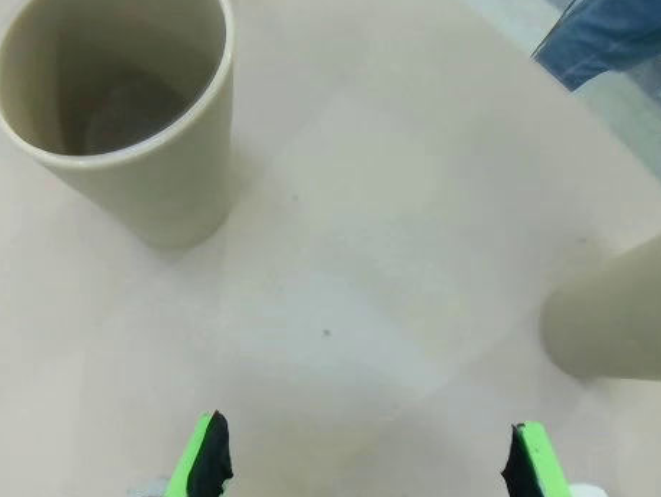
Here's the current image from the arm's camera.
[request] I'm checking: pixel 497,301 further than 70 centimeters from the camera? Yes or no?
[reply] no
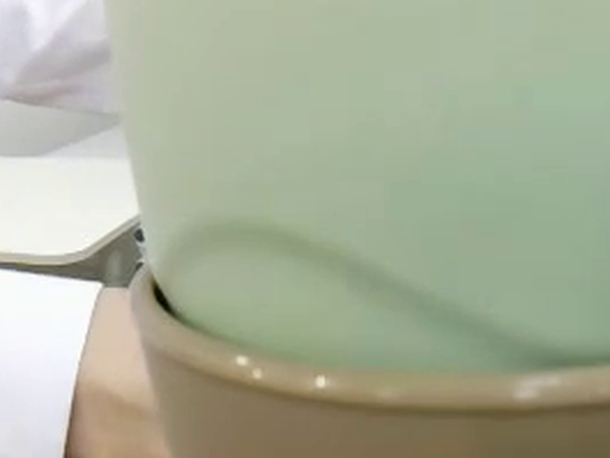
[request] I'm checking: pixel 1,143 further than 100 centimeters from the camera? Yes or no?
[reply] yes
